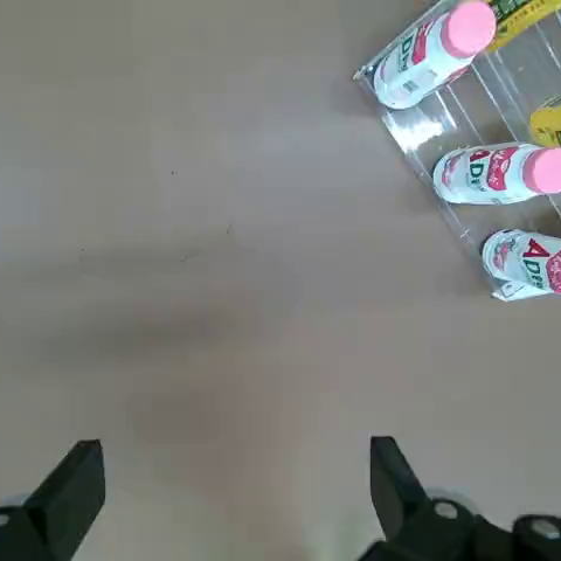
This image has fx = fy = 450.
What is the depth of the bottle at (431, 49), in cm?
41.4
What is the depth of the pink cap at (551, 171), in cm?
37.8
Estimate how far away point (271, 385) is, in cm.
62.8
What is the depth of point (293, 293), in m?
0.60
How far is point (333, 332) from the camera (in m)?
0.61
